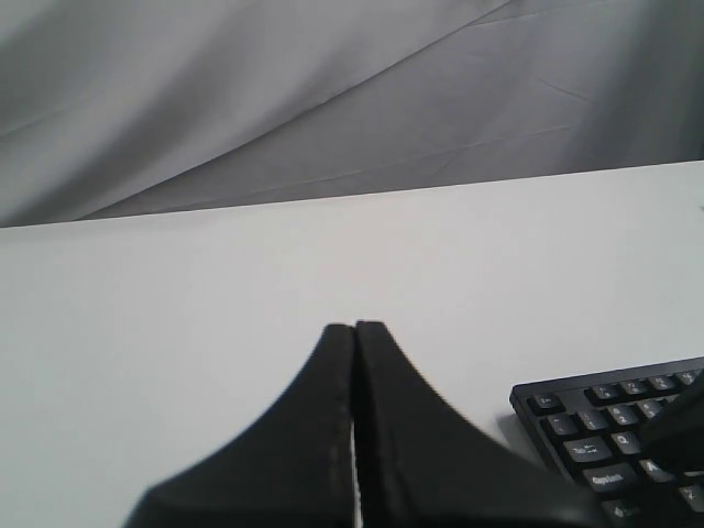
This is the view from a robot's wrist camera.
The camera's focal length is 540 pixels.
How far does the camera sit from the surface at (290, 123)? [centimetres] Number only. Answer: 96.8
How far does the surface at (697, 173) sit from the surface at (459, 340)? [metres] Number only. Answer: 0.441
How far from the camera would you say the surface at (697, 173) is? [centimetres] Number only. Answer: 65.5
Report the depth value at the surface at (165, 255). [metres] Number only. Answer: 0.536
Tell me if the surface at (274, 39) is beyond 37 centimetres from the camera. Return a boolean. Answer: True
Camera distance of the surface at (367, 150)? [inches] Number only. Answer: 40.1
